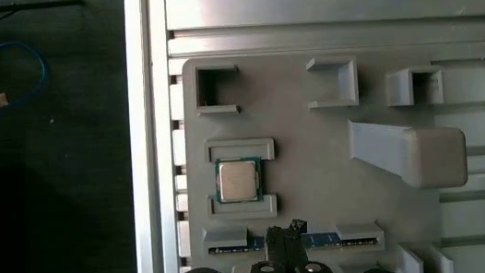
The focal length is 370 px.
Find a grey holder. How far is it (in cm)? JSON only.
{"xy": [426, 156], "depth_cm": 17.8}
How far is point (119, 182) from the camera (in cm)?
115.9
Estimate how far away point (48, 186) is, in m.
1.157
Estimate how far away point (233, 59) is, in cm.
31.9
